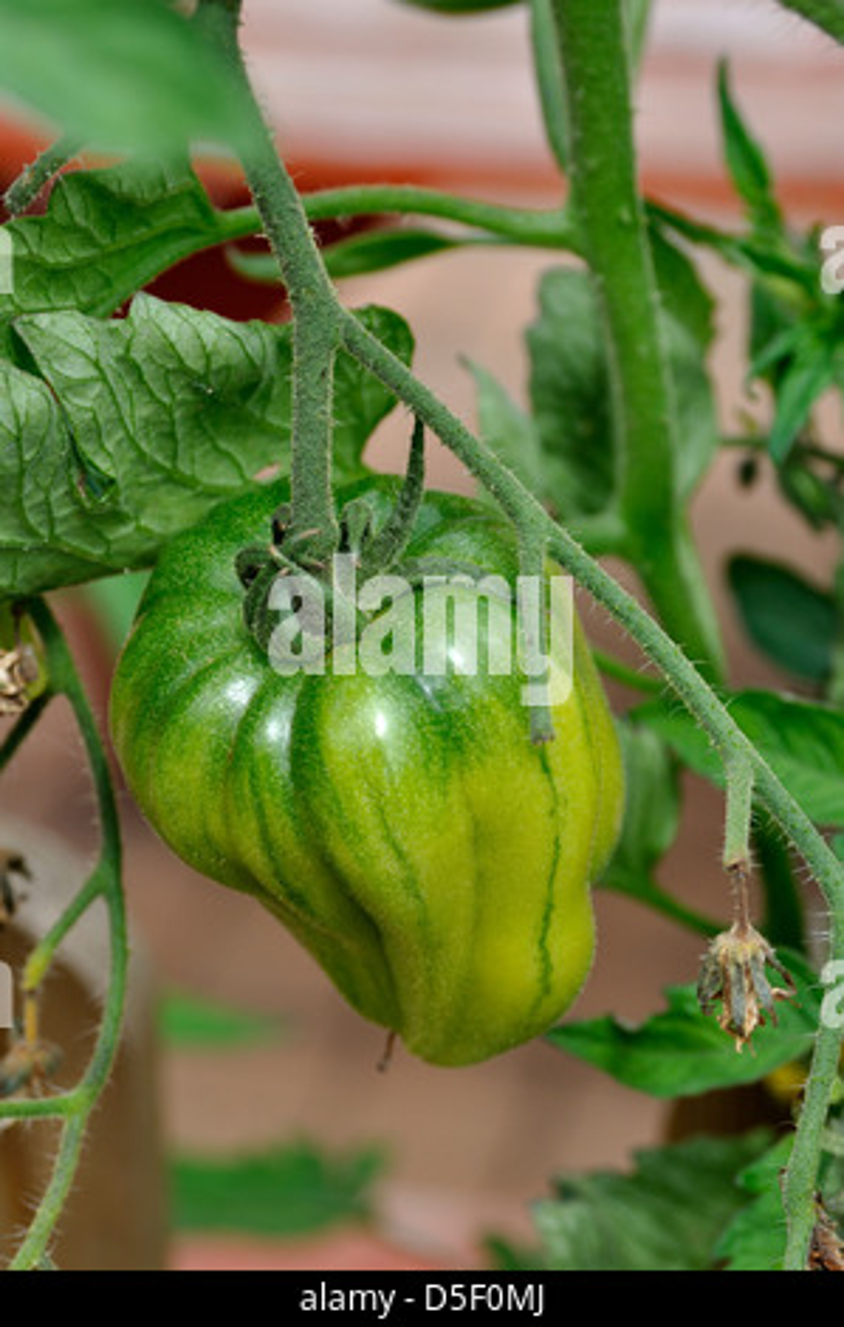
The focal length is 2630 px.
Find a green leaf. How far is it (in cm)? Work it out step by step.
Location: (692, 1043)
Opposite edges: (551, 1043), (817, 1026)
Size in the image = sqrt((817 - 551)^2 + (1043 - 1026)^2) = 267 px
Real size: about 5.2 cm
Distance from the camera = focal length * real size / size in the image = 2630 * 5.2 / 267 = 51.2 cm
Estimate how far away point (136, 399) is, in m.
0.463
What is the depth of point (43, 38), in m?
0.303
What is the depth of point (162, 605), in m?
0.471
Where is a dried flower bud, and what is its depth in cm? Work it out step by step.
Location: (740, 981)
Opposite edges: (738, 924), (743, 1046)
Size in the image = sqrt((743 - 738)^2 + (1046 - 924)^2) = 122 px
Real size: about 1.9 cm
Distance from the camera = focal length * real size / size in the image = 2630 * 1.9 / 122 = 41.0 cm
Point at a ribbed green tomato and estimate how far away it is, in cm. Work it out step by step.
Location: (379, 794)
Opposite edges: (153, 580), (577, 986)
Size in the image = sqrt((577 - 153)^2 + (986 - 580)^2) = 587 px
Real size: about 10.0 cm
Distance from the camera = focal length * real size / size in the image = 2630 * 10.0 / 587 = 44.8 cm
